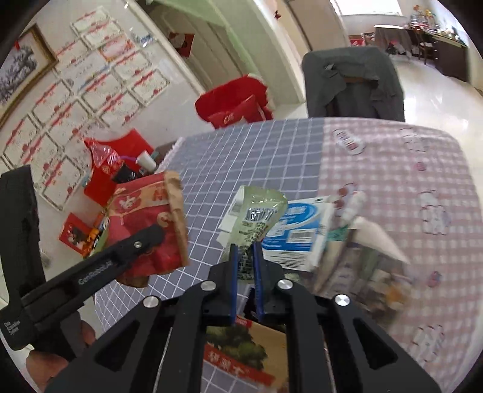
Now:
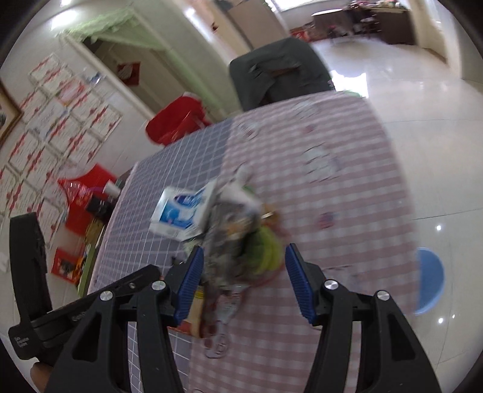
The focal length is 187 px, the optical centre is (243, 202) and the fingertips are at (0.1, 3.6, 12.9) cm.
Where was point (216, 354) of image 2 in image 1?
out of view
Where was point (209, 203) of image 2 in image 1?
[327, 234]
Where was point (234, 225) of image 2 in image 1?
[394, 290]
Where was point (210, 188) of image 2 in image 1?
[328, 214]
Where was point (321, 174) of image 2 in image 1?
[435, 226]
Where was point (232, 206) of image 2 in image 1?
[388, 261]
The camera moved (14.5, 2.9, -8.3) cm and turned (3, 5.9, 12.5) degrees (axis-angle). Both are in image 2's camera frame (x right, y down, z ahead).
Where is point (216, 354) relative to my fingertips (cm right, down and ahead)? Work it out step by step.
Same point in image 1: out of view, so can't triangulate
Estimated depth ≈ 20.0 cm
Right of the camera ≈ -3.9 cm
Down from the camera ≈ 21.9 cm
From the fingertips = (right, down, depth) − fingertips = (-3.9, 21.9, 20.0) − (0.1, 3.6, 12.9) = (-4.0, 18.3, 7.1) cm
Is that point where the fingertips would close? no
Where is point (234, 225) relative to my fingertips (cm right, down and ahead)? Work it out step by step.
Same point in image 1: (394, 290)
Lens distortion: too large to triangulate
Estimated depth ≈ 20.0 cm
Right of the camera = (x − centre x) × depth ÷ focal length = (234 − 243) × 20.0 ÷ 187 = -1.0 cm
Down from the camera = (y − centre y) × depth ÷ focal length = (225 − 202) × 20.0 ÷ 187 = 2.5 cm
From the fingertips = (right, down, depth) − fingertips = (-1.0, 2.5, 20.0) − (0.1, 3.6, 12.9) = (-1.1, -1.1, 7.1) cm
Is that point where the fingertips would close? no
